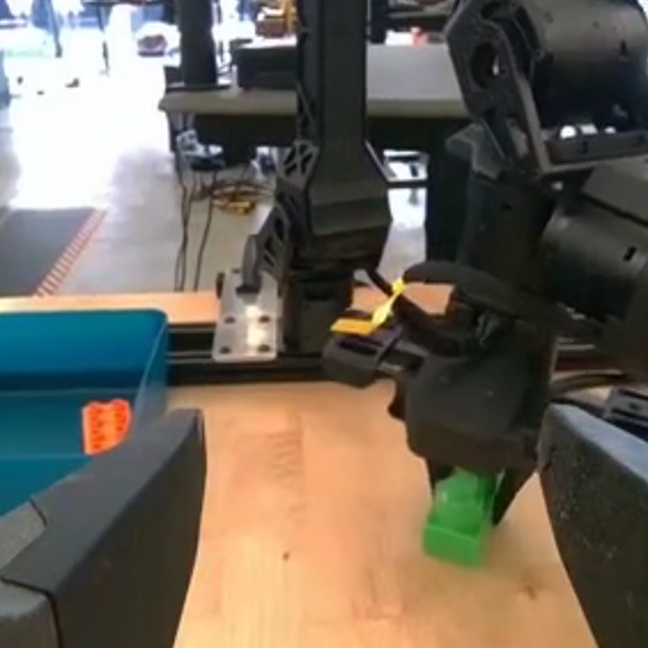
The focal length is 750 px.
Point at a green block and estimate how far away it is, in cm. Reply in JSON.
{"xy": [460, 515], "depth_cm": 40.1}
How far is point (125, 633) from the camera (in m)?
0.077
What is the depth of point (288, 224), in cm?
54.4
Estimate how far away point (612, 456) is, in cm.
8.6
